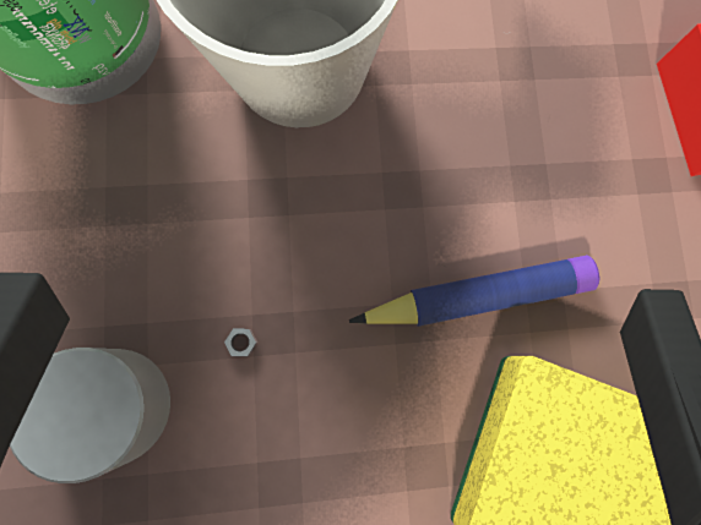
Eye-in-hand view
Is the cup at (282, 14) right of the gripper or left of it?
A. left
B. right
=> A
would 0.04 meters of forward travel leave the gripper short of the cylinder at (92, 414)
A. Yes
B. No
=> B
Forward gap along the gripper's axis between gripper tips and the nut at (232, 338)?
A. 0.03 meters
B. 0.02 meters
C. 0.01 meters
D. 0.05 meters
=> D
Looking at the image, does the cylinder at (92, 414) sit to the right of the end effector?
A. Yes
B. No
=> B
